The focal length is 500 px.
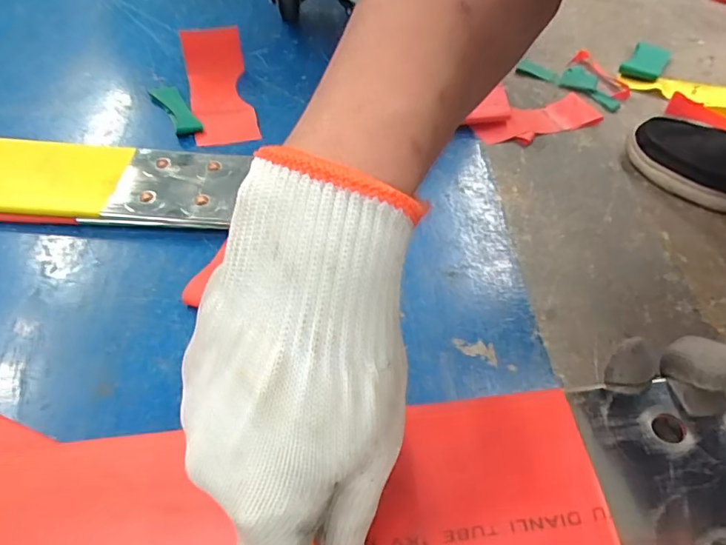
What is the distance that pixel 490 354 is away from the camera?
390 millimetres

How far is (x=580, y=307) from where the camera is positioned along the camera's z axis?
424 mm

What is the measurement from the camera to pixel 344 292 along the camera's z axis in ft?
0.495

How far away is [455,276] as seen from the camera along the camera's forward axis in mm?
439

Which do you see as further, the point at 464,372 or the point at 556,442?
the point at 464,372

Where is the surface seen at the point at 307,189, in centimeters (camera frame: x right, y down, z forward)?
(-1.7, -2.5, 15.1)

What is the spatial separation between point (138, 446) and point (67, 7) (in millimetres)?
797

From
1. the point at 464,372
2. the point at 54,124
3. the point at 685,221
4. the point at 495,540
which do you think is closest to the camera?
the point at 495,540

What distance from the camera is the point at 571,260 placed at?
461 millimetres

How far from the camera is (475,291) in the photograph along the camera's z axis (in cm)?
43.1

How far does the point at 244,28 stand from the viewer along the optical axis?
2.428ft

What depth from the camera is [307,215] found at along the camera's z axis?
14.9 centimetres

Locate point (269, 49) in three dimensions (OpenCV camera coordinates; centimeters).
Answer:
(-13.1, -31.2, 69.9)

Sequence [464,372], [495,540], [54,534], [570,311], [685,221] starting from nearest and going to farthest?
[495,540], [54,534], [464,372], [570,311], [685,221]

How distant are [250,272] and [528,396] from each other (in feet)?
0.489

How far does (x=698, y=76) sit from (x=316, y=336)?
2.535 feet

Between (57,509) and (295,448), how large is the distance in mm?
162

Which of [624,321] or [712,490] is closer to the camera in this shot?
[712,490]

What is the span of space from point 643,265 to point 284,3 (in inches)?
24.50

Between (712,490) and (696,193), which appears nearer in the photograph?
(712,490)

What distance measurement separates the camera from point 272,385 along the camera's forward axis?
5.88 inches

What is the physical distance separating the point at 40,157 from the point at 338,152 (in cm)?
46.3

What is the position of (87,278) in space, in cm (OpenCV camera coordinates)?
(-23.3, 0.5, 42.3)
